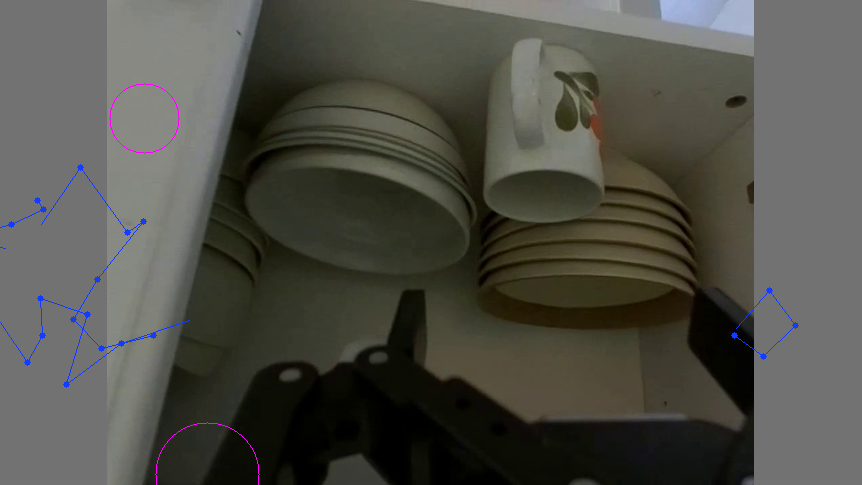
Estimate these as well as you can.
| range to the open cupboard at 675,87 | 36 cm. |
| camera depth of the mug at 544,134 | 30 cm. |
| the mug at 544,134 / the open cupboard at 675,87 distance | 14 cm. |
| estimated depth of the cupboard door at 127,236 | 22 cm. |
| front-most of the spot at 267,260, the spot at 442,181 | The spot at 442,181. |
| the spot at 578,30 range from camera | 32 cm. |
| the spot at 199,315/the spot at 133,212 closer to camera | The spot at 133,212. |
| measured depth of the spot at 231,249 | 41 cm. |
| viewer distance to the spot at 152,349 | 21 cm. |
